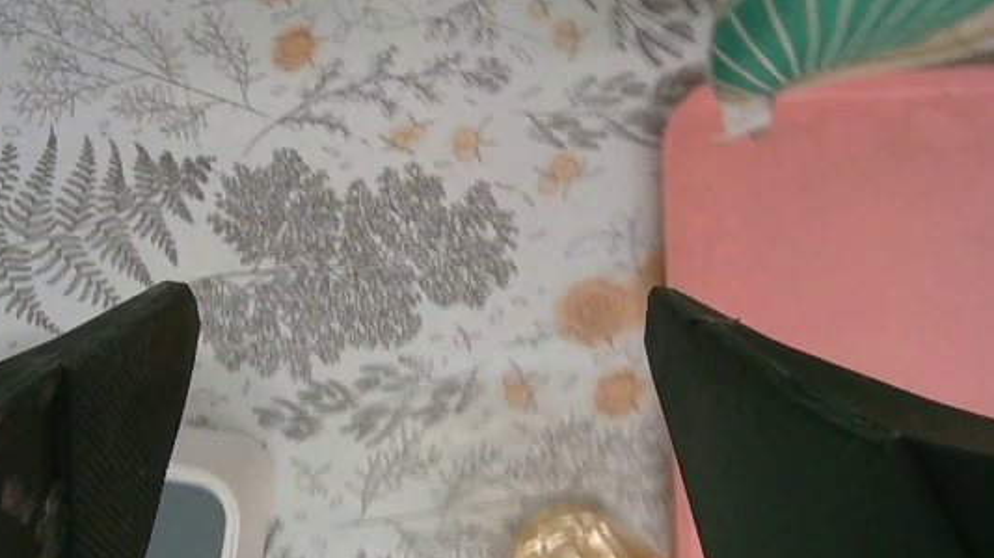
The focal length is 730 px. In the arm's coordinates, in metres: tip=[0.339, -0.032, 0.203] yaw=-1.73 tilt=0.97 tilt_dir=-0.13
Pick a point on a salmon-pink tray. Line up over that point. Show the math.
Salmon-pink tray: pixel (851, 233)
Spot straight below the gripper: (439, 288)
Offset right in the picture ≈ 0.187 m
Offset up in the picture ≈ 0.025 m
Picture right, in the arm's axes = (cos(yaw), sin(yaw)) = (cos(-1.73), sin(-1.73)) = (-0.159, -0.987)
Picture up, in the arm's axes = (-sin(yaw), cos(yaw)) = (0.987, -0.159)
Move = offset right × picture right + offset up × picture up = 0.187 × (-0.159, -0.987) + 0.025 × (0.987, -0.159) = (-0.005, -0.189) m
Target = tip + move = (0.339, -0.032) + (-0.005, -0.189) = (0.334, -0.221) m
Distance to move = √((-0.005)² + (-0.189)²) = 0.189 m
Lined up already (within 0.02 m)? 0.189 ≥ 0.02, so no
